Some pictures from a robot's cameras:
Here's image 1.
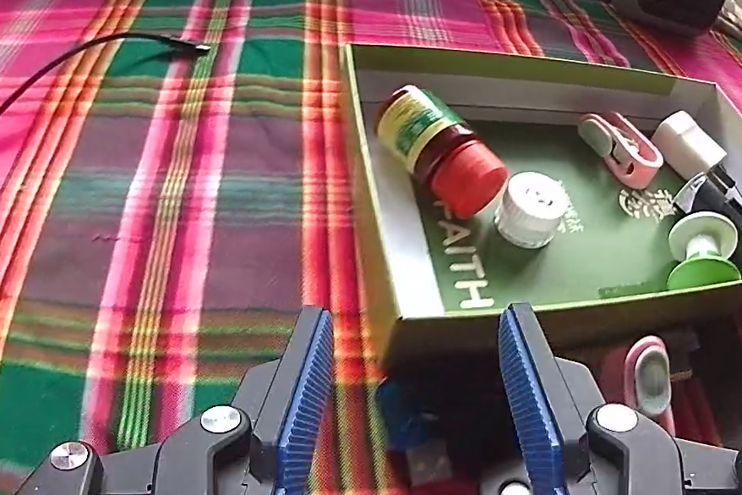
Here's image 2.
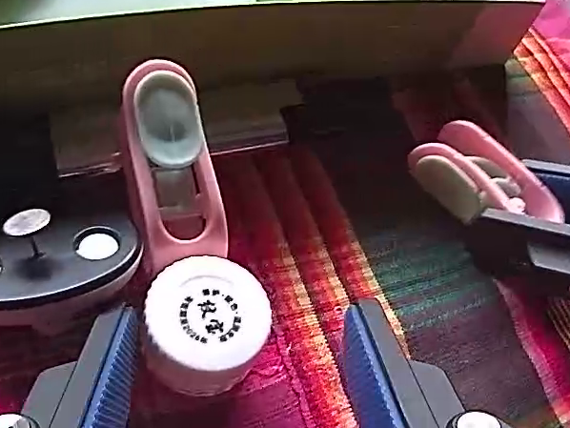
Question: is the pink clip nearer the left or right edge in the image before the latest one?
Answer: Right.

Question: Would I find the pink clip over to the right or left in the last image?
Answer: Left.

